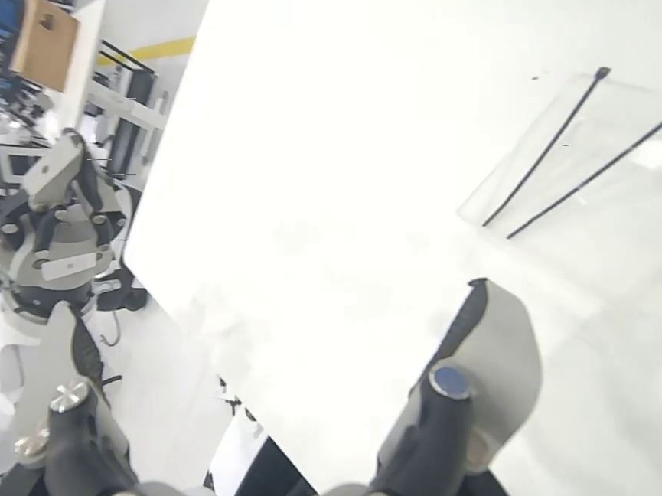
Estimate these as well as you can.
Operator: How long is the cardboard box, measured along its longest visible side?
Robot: roughly 0.31 m
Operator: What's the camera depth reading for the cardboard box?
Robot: roughly 1.37 m
